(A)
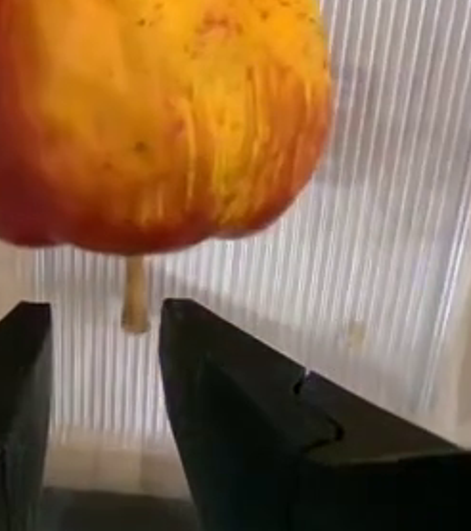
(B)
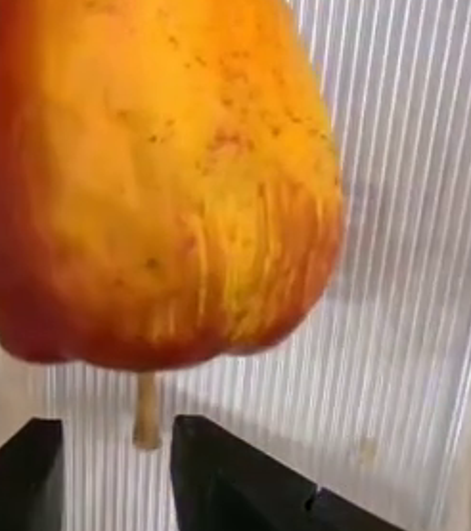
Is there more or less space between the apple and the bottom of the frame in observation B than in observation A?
less
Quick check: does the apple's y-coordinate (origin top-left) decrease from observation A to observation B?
no
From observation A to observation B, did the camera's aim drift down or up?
up
